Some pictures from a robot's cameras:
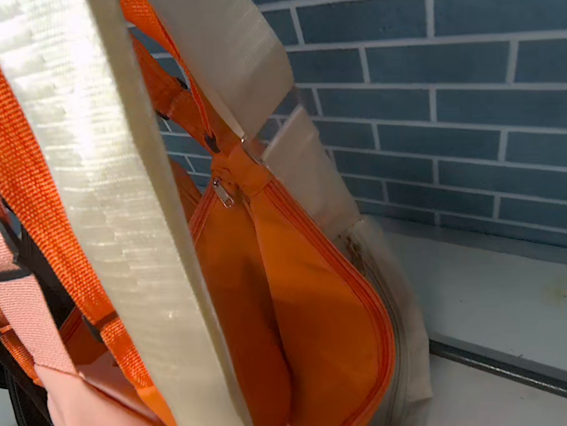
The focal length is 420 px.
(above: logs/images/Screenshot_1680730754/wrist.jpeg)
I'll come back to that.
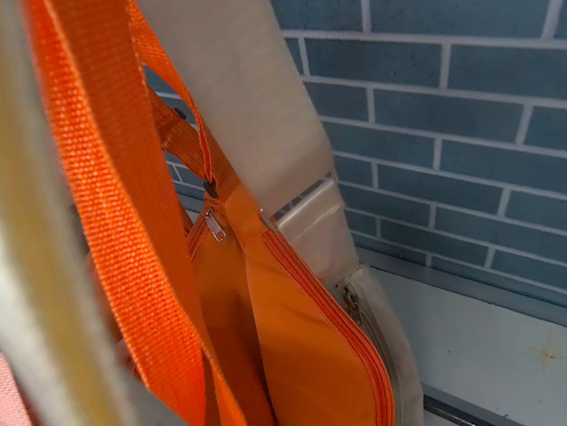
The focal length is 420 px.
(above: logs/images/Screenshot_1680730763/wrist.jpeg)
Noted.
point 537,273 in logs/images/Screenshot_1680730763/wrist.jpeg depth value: 45.9 cm.
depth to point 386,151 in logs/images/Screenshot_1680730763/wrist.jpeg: 44.7 cm.
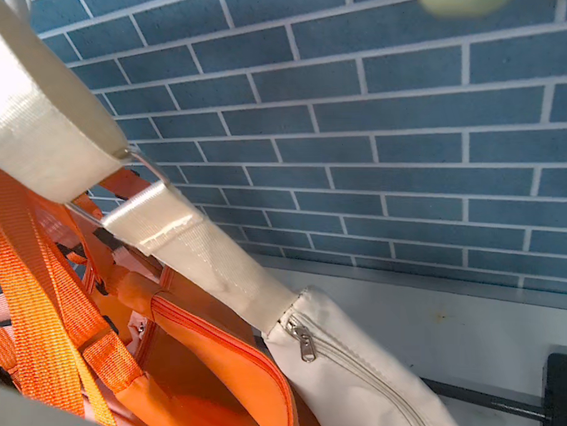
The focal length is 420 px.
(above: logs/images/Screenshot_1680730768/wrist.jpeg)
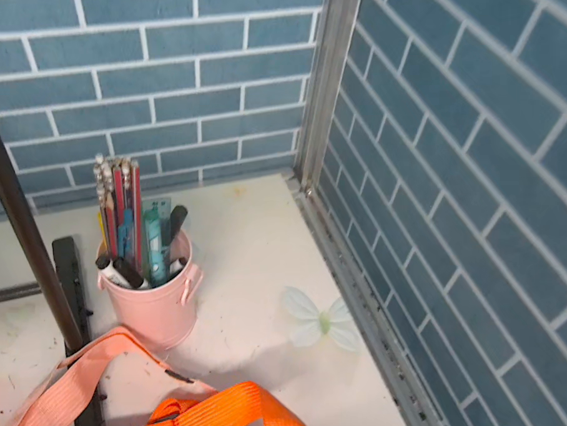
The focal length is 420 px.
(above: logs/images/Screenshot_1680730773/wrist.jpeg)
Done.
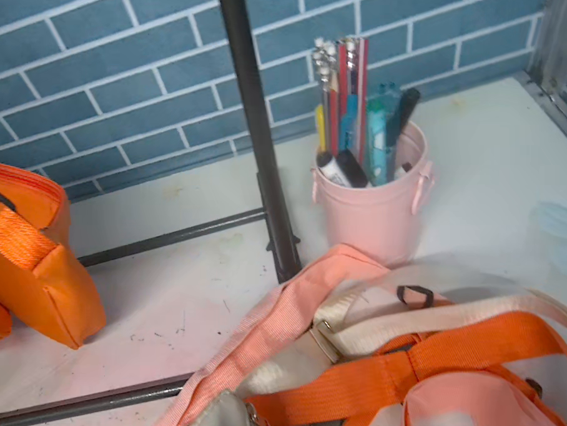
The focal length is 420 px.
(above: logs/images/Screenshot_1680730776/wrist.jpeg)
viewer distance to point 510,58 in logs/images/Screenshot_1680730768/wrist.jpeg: 38.5 cm.
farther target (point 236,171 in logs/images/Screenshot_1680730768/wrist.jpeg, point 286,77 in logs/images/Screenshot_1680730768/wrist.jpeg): Point 236,171 in logs/images/Screenshot_1680730768/wrist.jpeg.
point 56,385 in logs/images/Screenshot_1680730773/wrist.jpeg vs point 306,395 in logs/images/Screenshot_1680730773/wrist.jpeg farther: Point 306,395 in logs/images/Screenshot_1680730773/wrist.jpeg.
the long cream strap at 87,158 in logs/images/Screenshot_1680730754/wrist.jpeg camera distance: 9.0 cm.
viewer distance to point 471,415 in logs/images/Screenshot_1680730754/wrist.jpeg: 38.8 cm.
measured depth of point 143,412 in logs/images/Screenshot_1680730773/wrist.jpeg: 41.6 cm.
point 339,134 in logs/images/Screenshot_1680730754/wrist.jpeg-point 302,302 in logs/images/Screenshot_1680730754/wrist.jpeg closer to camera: Point 302,302 in logs/images/Screenshot_1680730754/wrist.jpeg.
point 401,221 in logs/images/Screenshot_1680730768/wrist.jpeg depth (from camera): 55.7 cm.
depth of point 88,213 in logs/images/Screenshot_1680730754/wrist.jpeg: 9.7 cm.
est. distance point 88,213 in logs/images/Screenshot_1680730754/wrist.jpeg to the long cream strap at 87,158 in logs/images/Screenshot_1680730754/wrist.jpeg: 1.3 cm.
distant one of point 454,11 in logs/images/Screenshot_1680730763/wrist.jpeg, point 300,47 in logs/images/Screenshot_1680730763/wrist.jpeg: Point 300,47 in logs/images/Screenshot_1680730763/wrist.jpeg.
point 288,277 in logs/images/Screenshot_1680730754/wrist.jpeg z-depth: 35.7 cm.
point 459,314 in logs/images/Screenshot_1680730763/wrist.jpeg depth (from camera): 47.3 cm.
